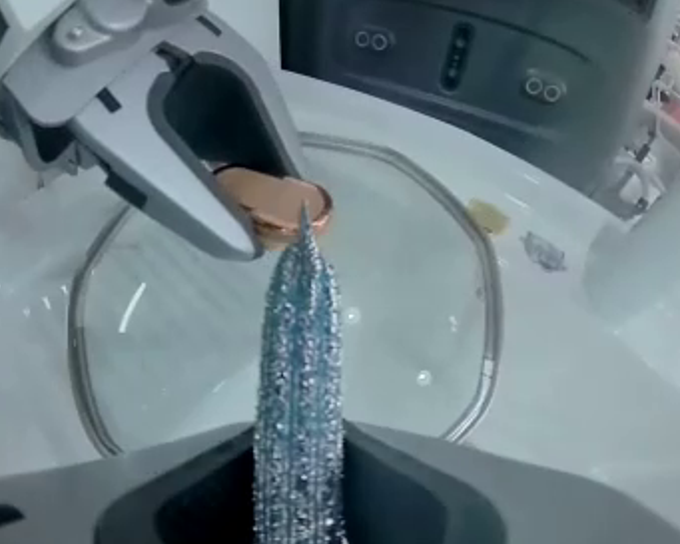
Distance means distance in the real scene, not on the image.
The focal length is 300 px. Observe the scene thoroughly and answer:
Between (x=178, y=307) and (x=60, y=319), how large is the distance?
3.68 inches

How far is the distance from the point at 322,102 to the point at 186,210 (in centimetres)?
27.1

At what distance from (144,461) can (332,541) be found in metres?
0.055

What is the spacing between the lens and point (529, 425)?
16.9 centimetres

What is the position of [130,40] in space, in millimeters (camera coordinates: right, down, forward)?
(-80, -92, 82)

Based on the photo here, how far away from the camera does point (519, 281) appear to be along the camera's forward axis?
0.214 m

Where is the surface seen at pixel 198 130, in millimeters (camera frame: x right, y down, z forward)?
(-80, -82, 151)

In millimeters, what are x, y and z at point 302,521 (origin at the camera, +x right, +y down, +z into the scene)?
(-9, 66, 65)

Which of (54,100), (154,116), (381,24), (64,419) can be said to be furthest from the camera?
(381,24)

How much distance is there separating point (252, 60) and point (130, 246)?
17.8 centimetres

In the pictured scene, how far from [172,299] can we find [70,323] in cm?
7.8

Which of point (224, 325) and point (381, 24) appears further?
point (381, 24)

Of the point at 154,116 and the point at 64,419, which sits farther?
the point at 64,419

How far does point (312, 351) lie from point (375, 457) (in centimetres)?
3.5

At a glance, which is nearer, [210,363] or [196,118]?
[196,118]

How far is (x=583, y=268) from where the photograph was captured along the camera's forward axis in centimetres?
21.8

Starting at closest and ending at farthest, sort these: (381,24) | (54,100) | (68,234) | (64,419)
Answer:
(54,100) < (64,419) < (68,234) < (381,24)

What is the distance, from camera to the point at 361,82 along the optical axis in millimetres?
405

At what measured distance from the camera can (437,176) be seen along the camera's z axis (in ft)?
0.866

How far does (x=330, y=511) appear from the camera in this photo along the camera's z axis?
2.71 inches

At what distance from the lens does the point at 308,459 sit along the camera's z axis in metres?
0.071

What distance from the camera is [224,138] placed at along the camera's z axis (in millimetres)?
156

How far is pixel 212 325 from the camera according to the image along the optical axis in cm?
20.0
